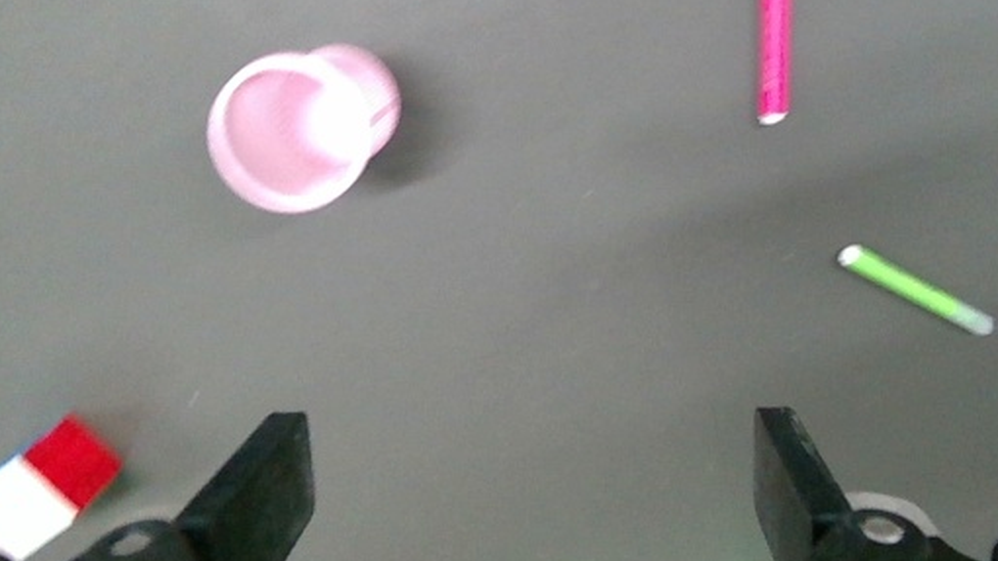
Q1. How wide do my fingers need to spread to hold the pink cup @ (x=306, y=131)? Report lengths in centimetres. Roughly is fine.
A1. Something like 9 centimetres.

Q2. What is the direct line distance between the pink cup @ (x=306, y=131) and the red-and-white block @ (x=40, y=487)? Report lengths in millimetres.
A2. About 319 millimetres.

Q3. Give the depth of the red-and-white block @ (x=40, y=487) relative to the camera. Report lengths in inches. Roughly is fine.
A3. Its depth is about 21 inches.

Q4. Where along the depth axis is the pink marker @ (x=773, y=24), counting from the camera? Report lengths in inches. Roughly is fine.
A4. I'd estimate 21 inches.

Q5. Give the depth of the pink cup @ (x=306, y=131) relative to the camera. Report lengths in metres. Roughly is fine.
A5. Estimated at 0.53 metres.

